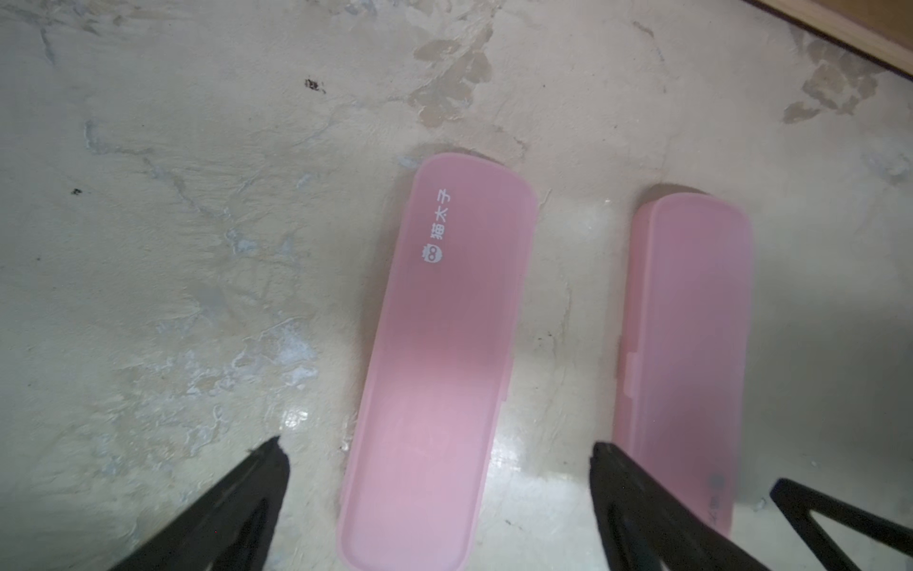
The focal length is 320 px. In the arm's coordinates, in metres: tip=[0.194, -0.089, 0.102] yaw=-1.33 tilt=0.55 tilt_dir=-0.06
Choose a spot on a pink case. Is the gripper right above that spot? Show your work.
Pink case: at (439, 371)
Spot straight below the gripper: (420, 388)
Error right in the picture: about 0.009 m
Error up in the picture: about 0.008 m
Picture right, in the arm's axes = (cos(yaw), sin(yaw)) = (cos(-1.33), sin(-1.33)) = (0.238, -0.971)
Picture up, in the arm's axes = (-sin(yaw), cos(yaw)) = (0.971, 0.238)
Move = error right * picture right + error up * picture up = 0.009 * (0.238, -0.971) + 0.008 * (0.971, 0.238) = (0.010, -0.007) m
Goal = tip + move = (0.194, -0.089) + (0.010, -0.007) = (0.204, -0.096) m
Distance to move = sqrt(0.010^2 + (-0.007)^2) = 0.012 m
Lined up (within 0.02 m)? 0.012 < 0.02, so yes
